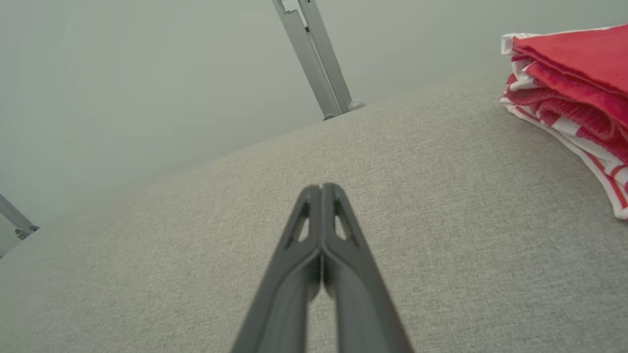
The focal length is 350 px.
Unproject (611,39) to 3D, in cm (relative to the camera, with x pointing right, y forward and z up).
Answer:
(19.9, 23.0, 9.2)

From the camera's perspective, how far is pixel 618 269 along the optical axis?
6.99 inches

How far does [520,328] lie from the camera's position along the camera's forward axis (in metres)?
0.175

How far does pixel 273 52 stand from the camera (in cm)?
68.3

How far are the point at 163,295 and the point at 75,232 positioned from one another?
0.282 meters

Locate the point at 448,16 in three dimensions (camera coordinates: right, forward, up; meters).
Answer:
(0.239, 0.623, 0.287)

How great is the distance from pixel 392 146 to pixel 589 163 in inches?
5.92

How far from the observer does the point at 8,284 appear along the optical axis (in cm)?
44.9

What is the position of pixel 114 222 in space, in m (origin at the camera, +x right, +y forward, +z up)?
(-0.256, 0.446, -0.059)

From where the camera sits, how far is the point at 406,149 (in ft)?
1.056

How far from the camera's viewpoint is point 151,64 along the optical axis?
711 mm

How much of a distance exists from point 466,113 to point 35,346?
44.7 cm

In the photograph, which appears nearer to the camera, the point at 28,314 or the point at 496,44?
the point at 28,314

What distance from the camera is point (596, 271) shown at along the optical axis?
0.592 ft

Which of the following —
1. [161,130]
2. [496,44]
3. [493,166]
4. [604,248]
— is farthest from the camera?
[161,130]

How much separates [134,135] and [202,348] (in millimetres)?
688

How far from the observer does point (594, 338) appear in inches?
6.26

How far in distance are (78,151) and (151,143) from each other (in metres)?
0.191

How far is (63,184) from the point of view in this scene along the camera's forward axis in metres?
0.879

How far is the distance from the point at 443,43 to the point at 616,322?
1.930ft

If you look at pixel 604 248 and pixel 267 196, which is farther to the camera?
pixel 267 196

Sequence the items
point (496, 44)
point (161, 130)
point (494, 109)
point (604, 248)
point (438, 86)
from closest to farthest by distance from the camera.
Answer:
1. point (604, 248)
2. point (494, 109)
3. point (438, 86)
4. point (496, 44)
5. point (161, 130)
